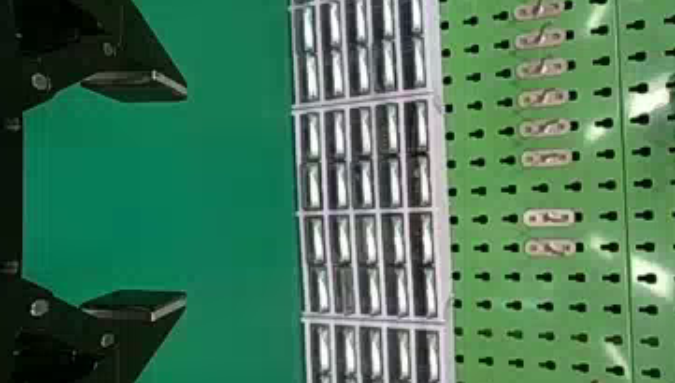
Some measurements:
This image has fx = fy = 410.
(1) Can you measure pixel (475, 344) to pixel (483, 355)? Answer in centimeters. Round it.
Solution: The 3D distance between pixel (475, 344) and pixel (483, 355) comes to 2 centimeters.
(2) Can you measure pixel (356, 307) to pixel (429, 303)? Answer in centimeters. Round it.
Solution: The 3D distance between pixel (356, 307) and pixel (429, 303) comes to 11 centimeters.
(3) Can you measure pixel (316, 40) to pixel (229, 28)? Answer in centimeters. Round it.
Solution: The 3D distance between pixel (316, 40) and pixel (229, 28) comes to 17 centimeters.
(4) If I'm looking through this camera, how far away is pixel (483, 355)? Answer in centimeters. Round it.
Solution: The estimated depth of pixel (483, 355) from the camera is 69 centimeters.
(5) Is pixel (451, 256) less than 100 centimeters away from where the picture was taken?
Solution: yep
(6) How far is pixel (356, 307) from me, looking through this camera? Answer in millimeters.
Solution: In camera coordinates, pixel (356, 307) has a depth of 614 millimeters.
